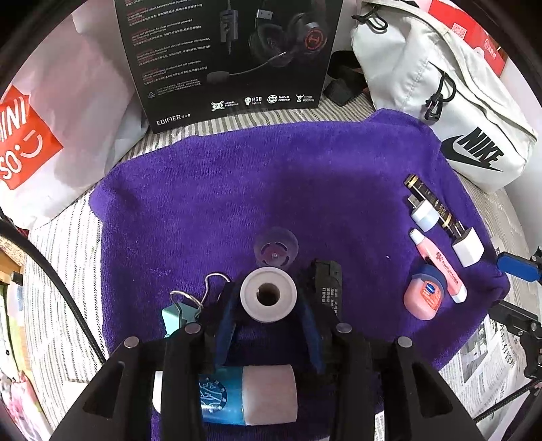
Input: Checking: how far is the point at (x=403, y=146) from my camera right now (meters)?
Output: about 0.179 m
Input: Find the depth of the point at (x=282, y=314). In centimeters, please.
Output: about 9.5 cm
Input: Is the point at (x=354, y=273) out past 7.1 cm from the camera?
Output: yes
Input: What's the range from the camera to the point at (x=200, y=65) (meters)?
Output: about 0.143 m
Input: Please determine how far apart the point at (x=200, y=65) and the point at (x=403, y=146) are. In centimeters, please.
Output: about 22.7 cm
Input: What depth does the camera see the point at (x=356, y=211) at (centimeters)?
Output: about 15.9 cm
